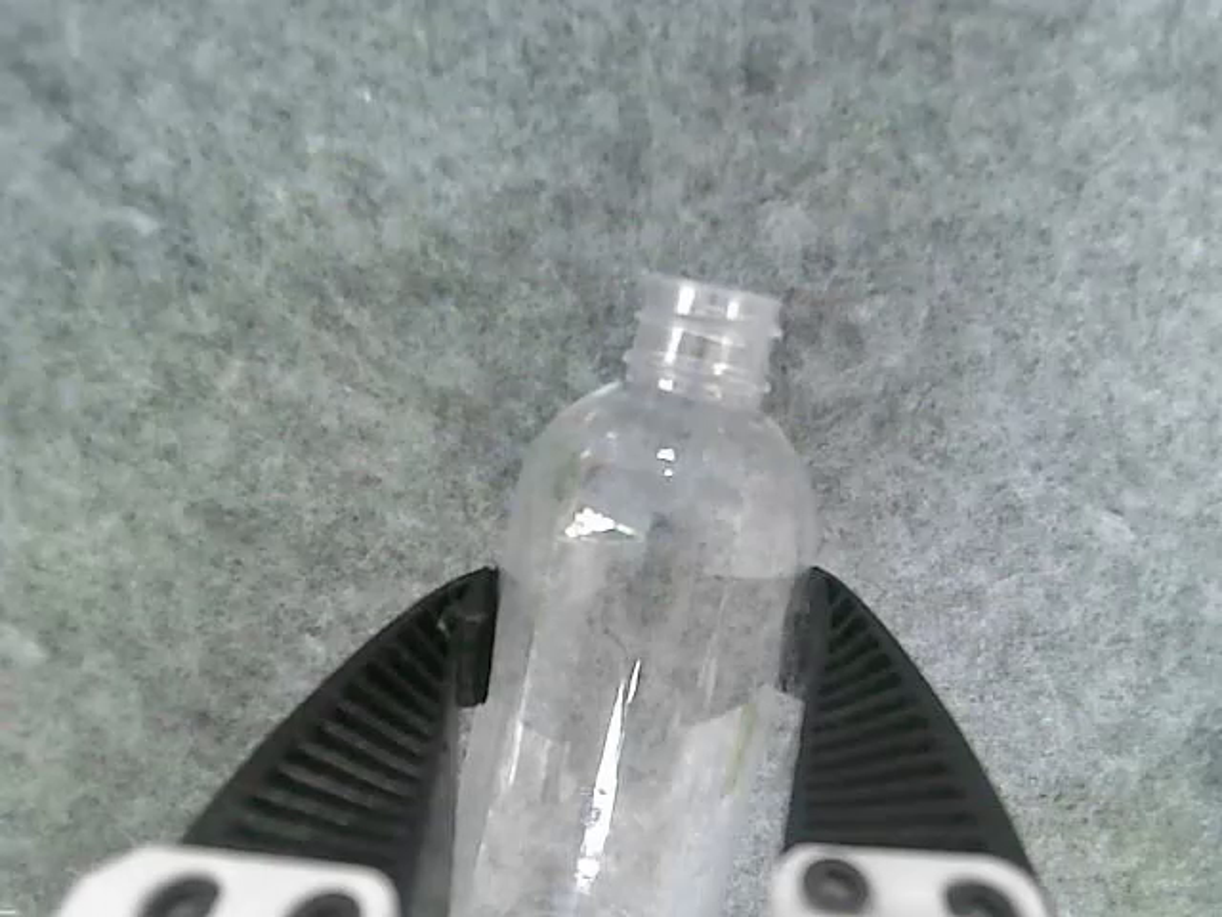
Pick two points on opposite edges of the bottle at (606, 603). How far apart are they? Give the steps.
Real span ≈ 4.6 cm
Endpoints: (502, 584), (781, 637)
Span in pixels = √((781 - 502)² + (637 - 584)²) = 284 px
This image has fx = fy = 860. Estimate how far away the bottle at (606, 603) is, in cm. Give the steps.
Depth = focal length · real span / span in pixels = 860 · 4.6 / 284 = 13.9 cm
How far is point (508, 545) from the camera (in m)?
0.138
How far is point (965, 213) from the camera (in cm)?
13.9
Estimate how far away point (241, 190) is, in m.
0.123
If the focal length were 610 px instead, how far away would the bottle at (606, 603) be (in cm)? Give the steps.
Depth = focal length · real span / span in pixels = 610 · 4.6 / 284 = 9.9 cm
